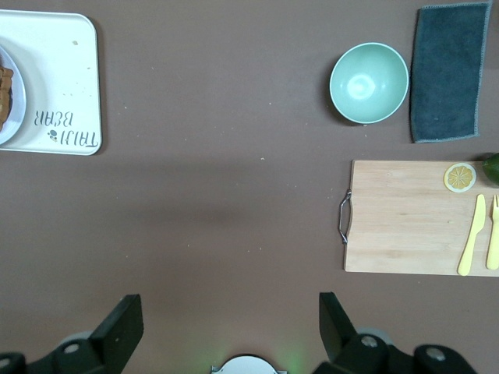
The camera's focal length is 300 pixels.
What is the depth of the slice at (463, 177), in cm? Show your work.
Actual size ≈ 6.1 cm
Edge pixels: (444, 177), (475, 177)
Apparent size = 475 - 444 = 31 px
Depth = focal length × actual size / apparent size = 300 × 6.1 / 31 = 59.0 cm
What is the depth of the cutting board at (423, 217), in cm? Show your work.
Actual size ≈ 23.8 cm
Edge pixels: (421, 274), (425, 161)
Apparent size = √((425 - 421)² + (274 - 161)²) = 113 px
Depth = focal length × actual size / apparent size = 300 × 23.8 / 113 = 63.2 cm
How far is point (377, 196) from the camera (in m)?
0.603
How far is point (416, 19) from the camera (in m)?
0.538
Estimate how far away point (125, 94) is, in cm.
59.8
